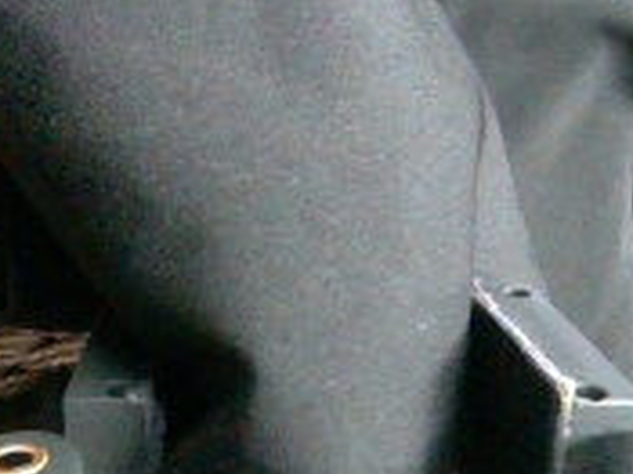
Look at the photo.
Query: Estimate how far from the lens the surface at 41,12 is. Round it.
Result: about 7 cm
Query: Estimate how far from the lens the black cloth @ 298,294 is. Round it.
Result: about 8 cm
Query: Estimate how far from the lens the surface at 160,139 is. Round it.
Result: about 7 cm
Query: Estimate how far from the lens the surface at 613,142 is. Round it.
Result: about 23 cm
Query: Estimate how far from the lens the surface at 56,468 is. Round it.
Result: about 7 cm
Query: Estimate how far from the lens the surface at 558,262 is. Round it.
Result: about 22 cm
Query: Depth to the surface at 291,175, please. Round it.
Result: about 8 cm
